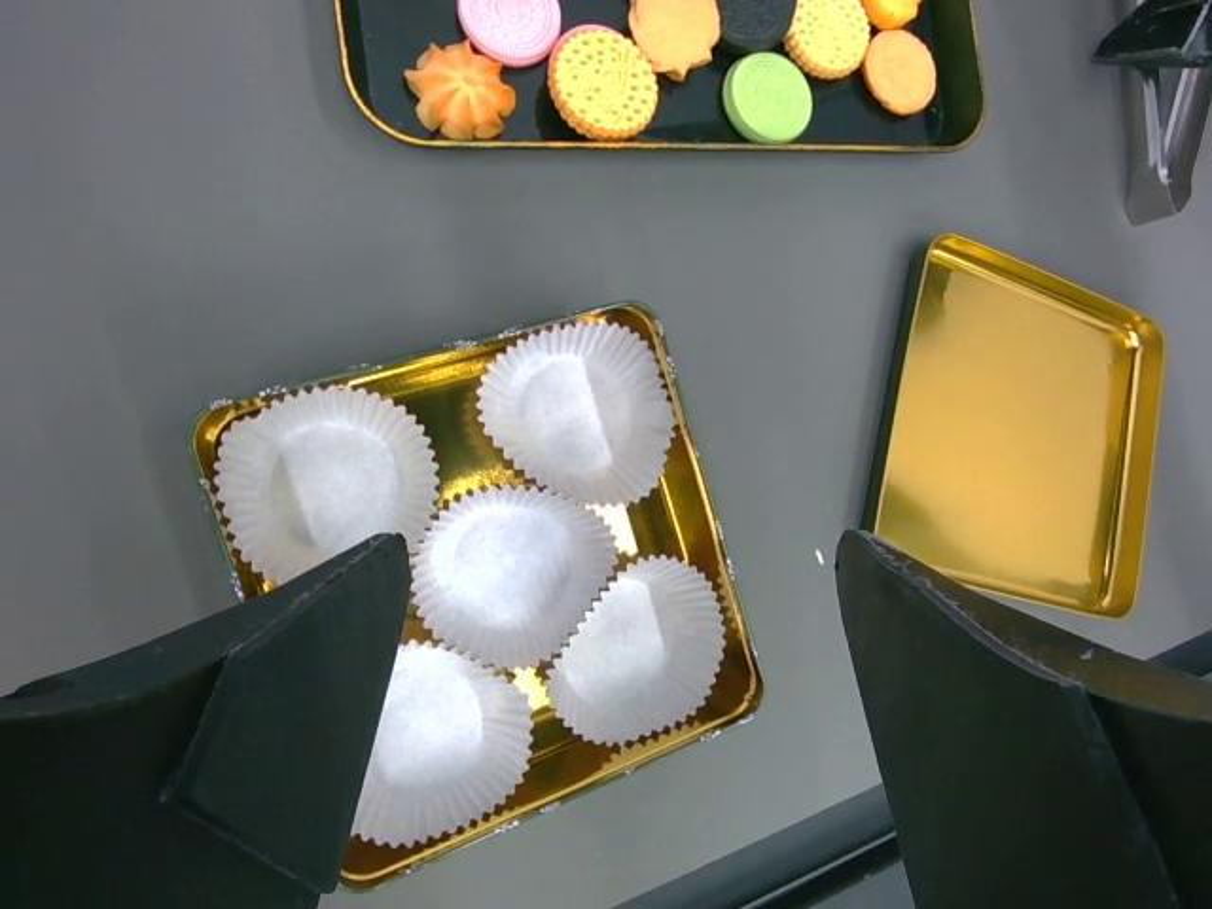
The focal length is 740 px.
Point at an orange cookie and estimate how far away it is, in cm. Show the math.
Location: (464, 103)
Edge pixels: (446, 48), (478, 138)
Size in the image = √((478 - 446)² + (138 - 48)²) = 96 px
Actual size ≈ 3.8 cm
Distance = focal length · actual size / size in the image = 740 · 3.8 / 96 = 29.3 cm
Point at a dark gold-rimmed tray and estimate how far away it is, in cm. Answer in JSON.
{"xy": [671, 521], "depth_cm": 31.3}
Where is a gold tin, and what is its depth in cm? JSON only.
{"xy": [1012, 468], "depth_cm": 39.9}
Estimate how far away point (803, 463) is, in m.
0.36
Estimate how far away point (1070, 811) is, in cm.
7.1
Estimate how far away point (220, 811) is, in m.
0.08
